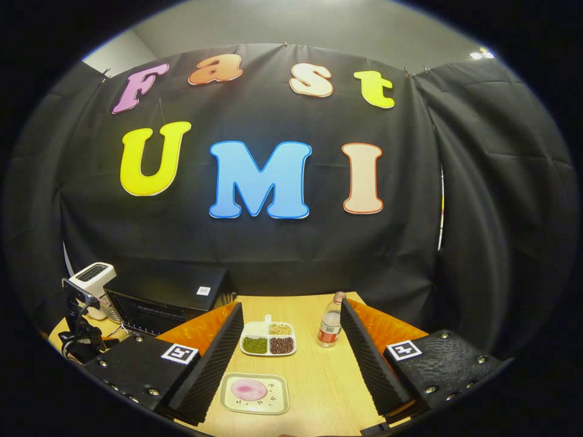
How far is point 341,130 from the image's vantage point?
71.7 cm

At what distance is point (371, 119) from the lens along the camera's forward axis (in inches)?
29.16

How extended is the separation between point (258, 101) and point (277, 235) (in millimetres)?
615

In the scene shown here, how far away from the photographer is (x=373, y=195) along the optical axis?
2.483ft

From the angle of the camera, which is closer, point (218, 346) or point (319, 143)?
point (218, 346)

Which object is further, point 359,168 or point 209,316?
point 359,168

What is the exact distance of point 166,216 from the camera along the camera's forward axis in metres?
0.616

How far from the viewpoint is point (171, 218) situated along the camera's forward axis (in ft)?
2.044

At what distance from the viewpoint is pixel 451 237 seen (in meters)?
0.737

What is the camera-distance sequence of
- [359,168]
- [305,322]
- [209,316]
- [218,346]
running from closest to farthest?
[218,346], [209,316], [305,322], [359,168]

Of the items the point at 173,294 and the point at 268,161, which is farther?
the point at 268,161

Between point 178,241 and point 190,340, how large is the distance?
672 mm

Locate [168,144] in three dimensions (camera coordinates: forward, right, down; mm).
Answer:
(571, -456, -319)

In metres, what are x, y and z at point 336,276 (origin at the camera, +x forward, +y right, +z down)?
(0.767, 0.187, 0.274)

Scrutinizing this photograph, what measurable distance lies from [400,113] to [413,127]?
10.7 centimetres

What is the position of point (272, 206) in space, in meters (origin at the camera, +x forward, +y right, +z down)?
(0.690, -0.066, -0.048)

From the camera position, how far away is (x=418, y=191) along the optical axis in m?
0.788

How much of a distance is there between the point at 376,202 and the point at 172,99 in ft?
3.288

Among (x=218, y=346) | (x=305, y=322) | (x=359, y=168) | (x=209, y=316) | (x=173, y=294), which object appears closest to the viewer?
(x=218, y=346)

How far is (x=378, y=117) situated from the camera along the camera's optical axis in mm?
747

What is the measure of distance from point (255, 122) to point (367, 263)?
0.802 meters

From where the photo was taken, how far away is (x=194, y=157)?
0.617 m

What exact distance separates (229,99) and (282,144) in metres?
0.316
